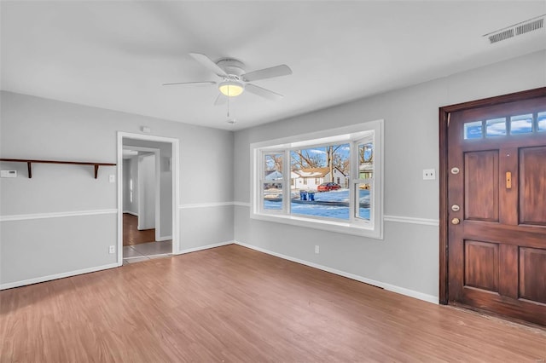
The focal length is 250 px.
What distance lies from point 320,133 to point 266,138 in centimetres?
131

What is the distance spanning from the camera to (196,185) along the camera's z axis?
5.09 m

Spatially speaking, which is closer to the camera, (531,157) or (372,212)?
(531,157)

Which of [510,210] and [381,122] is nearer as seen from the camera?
[510,210]

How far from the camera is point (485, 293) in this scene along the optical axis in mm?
2574

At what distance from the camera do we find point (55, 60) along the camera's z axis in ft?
7.89

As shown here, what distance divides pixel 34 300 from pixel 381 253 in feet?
13.9

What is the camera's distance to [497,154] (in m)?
2.51

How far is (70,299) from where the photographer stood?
2947 mm

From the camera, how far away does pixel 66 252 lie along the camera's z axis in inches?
143

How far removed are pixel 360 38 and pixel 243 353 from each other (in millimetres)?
2730

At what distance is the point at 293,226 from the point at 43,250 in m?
3.67

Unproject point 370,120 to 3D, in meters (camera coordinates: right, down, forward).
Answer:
(1.33, -0.83, 3.42)

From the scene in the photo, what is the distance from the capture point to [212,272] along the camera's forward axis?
386 centimetres

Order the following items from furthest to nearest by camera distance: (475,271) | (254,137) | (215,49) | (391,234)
(254,137)
(391,234)
(475,271)
(215,49)

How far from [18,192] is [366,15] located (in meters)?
4.51

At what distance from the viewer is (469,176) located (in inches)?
105

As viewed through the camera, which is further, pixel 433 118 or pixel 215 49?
pixel 433 118

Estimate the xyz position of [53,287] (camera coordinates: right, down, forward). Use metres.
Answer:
(-2.88, 1.39, 3.28)

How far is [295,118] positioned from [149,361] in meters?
3.79

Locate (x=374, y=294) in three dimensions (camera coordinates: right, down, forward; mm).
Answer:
(1243, 1390, 3082)

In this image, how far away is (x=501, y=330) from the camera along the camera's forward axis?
90.0 inches

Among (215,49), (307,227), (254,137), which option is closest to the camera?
(215,49)
